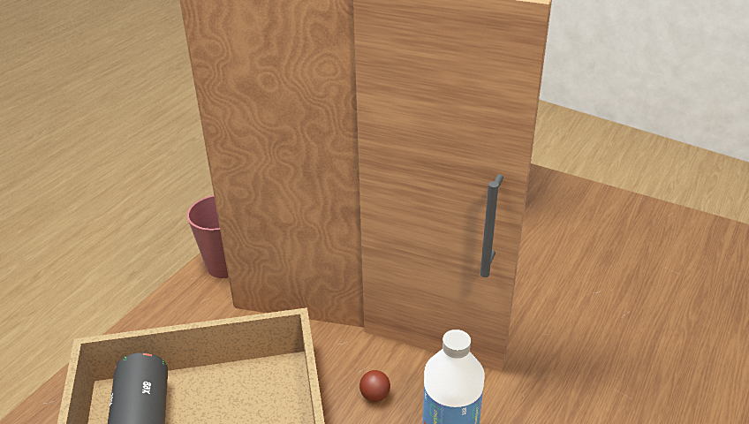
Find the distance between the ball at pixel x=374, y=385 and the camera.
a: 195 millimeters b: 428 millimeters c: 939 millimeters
c
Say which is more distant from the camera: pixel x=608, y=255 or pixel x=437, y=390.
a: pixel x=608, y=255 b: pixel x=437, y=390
a
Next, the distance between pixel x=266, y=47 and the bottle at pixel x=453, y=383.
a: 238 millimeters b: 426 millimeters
b
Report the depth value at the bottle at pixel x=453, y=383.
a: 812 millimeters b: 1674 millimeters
a
